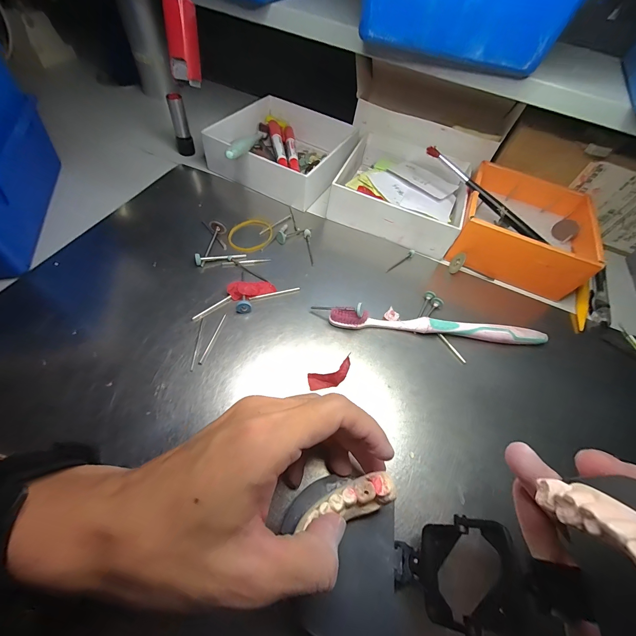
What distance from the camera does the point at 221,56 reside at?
1.407 ft

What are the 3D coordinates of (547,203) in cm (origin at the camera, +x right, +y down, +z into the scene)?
(25.6, -12.8, 32.6)

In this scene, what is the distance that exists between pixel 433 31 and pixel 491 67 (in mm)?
51

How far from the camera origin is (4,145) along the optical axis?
0.219 metres

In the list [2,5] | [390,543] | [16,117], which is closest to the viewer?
[390,543]

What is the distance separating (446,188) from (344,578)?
0.359m

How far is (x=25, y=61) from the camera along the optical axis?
43.9 cm

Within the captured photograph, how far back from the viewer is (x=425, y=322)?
0.777ft

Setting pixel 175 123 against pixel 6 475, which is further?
pixel 175 123

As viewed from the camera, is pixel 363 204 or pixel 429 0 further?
pixel 363 204

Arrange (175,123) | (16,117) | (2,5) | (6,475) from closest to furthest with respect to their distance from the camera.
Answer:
(6,475), (16,117), (175,123), (2,5)

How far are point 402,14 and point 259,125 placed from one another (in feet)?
0.732

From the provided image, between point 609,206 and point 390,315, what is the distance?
0.944ft

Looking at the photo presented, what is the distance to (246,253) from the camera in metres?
0.274

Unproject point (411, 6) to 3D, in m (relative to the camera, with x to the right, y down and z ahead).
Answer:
(0.064, -0.212, 0.199)

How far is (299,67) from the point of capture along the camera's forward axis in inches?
19.55

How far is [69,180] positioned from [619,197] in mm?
596

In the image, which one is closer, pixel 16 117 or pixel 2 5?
pixel 16 117

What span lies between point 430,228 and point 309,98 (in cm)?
42.6

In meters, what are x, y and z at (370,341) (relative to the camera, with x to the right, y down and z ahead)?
(0.042, 0.019, 0.235)

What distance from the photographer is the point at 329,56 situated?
0.505 meters

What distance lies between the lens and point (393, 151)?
37.1 centimetres

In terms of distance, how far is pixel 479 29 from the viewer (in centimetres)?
20.1
